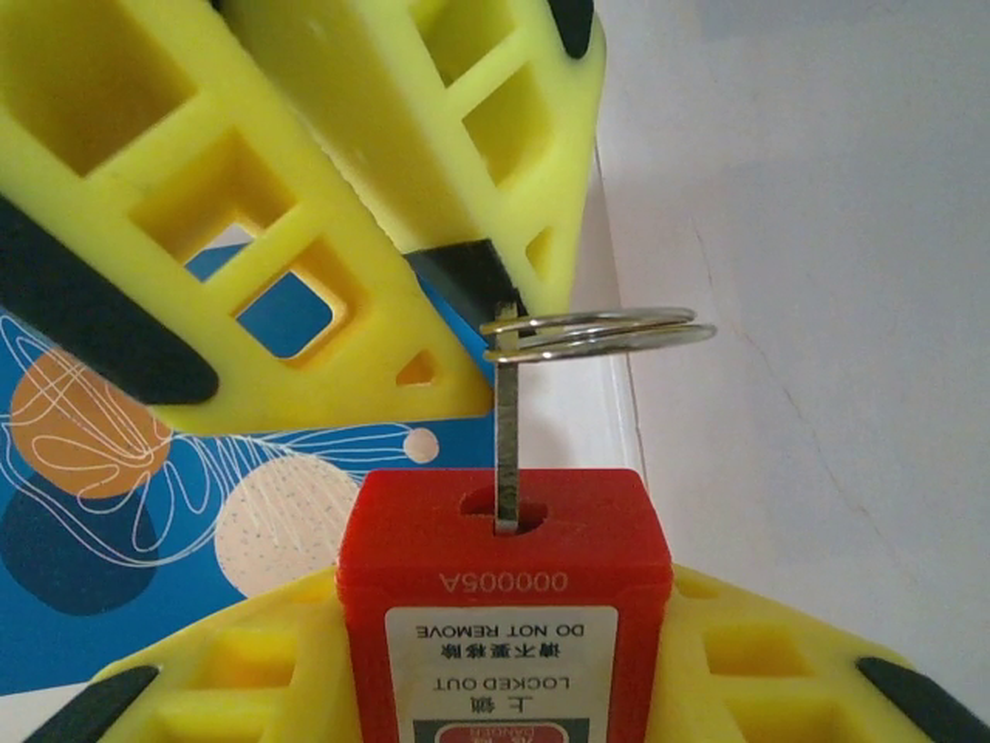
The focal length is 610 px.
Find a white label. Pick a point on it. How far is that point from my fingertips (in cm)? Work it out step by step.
Where the fingertips would meet: pixel (505, 597), depth ≈ 9.4 cm
White label: pixel (486, 674), depth ≈ 7.1 cm
Ahead = object depth - fingertip depth = 7.1 - 9.4 = -2.3 cm
Right of the fingertips ≈ -0.3 cm
Down from the fingertips ≈ 0.0 cm
Straight-line distance = sqrt(ahead^2 + right^2 + down^2) = sqrt((-2.3)^2 + (-0.3)^2 + 0.0^2) = 2.3 cm
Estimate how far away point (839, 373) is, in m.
0.238
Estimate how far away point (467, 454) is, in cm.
61.5
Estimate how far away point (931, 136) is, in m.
0.172
